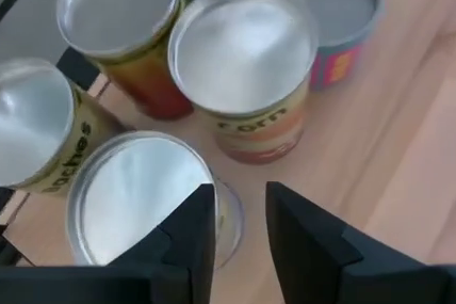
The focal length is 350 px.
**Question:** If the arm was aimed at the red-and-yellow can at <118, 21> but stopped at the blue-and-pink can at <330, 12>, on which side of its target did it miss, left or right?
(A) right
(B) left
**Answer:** (A)

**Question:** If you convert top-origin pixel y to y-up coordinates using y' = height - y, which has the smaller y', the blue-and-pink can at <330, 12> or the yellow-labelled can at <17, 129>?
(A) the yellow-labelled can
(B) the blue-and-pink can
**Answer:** (A)

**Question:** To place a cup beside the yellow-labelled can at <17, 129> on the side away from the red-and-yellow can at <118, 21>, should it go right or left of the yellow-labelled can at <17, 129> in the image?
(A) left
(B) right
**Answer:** (A)

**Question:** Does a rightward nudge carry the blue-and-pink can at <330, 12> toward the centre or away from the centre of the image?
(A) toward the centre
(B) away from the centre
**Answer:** (B)

